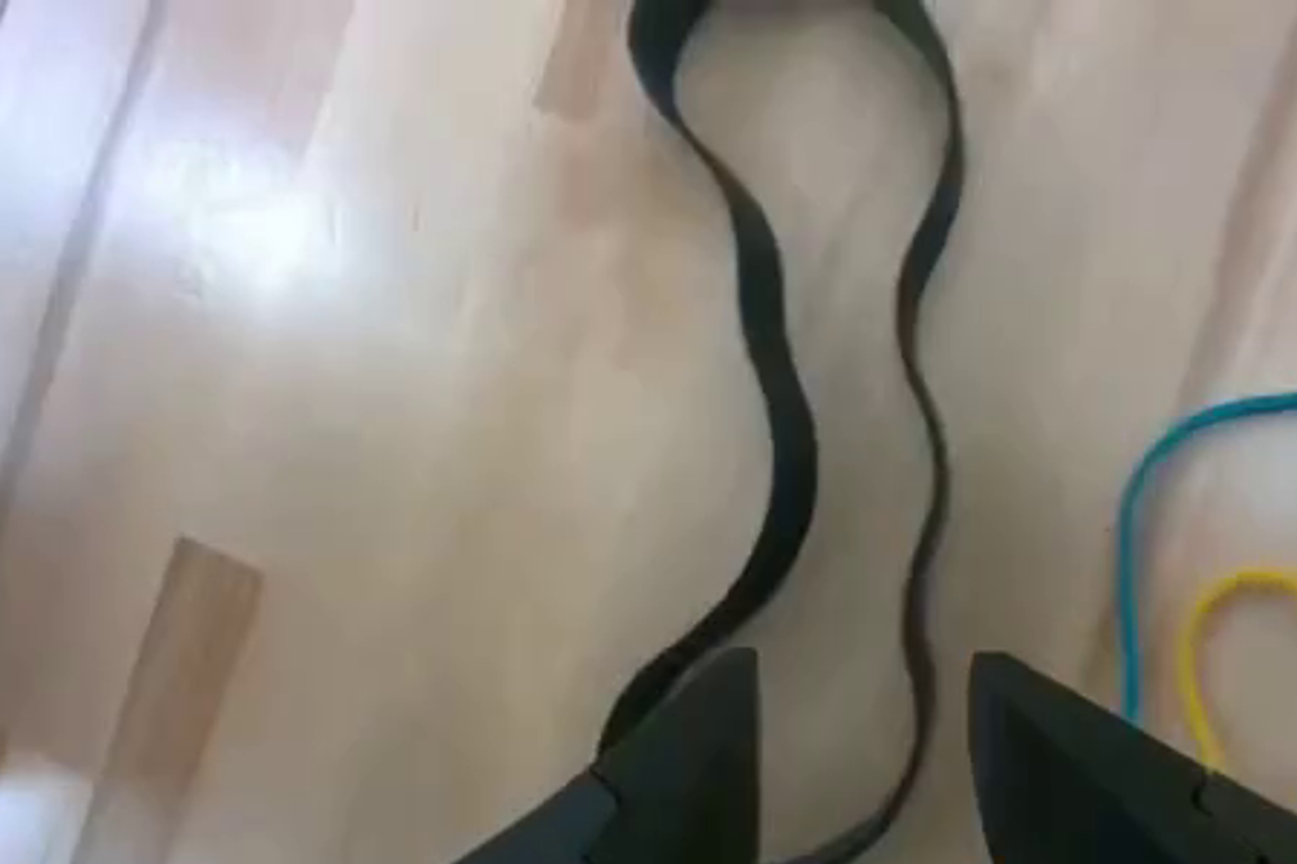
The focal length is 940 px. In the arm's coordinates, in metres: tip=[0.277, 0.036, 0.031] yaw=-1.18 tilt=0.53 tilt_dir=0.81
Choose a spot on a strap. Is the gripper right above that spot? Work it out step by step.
Strap: pixel (784, 530)
Spot straight below the gripper: (898, 683)
Error right in the picture ≈ -0.017 m
Error up in the picture ≈ 0.023 m
Picture right, in the arm's axes = (cos(yaw), sin(yaw)) = (cos(-1.18), sin(-1.18)) = (0.381, -0.925)
Picture up, in the arm's axes = (-sin(yaw), cos(yaw)) = (0.925, 0.381)
Move = error right × picture right + error up × picture up = -0.017 × (0.381, -0.925) + 0.023 × (0.925, 0.381) = (0.015, 0.024) m
Target = tip + move = (0.277, 0.036) + (0.015, 0.024) = (0.292, 0.060) m
Distance to move = √(0.015² + 0.024²) = 0.028 m
Lined up (within 0.02 m)? 0.028 ≥ 0.02, so no
